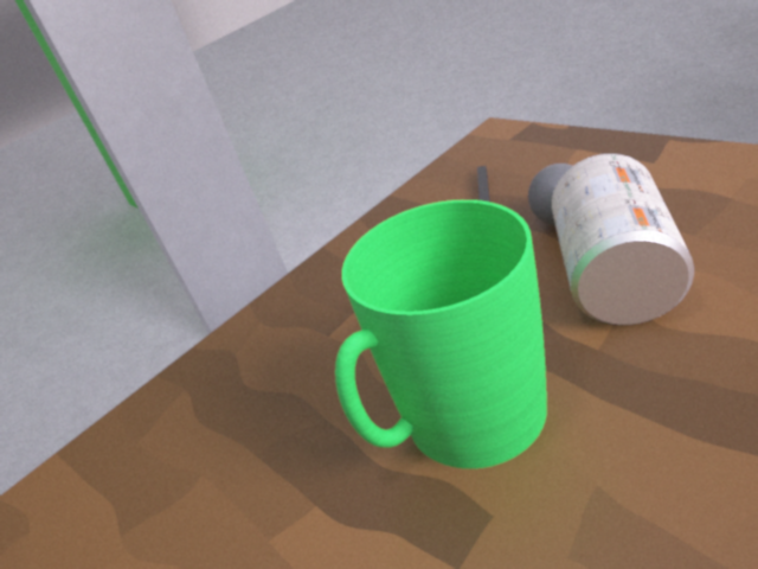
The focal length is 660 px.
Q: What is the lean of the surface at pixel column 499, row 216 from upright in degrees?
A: 1°
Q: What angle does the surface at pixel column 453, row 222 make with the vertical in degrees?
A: 0°
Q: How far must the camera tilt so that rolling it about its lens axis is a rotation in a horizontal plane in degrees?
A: 55°
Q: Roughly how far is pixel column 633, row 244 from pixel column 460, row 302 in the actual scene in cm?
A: 15 centimeters
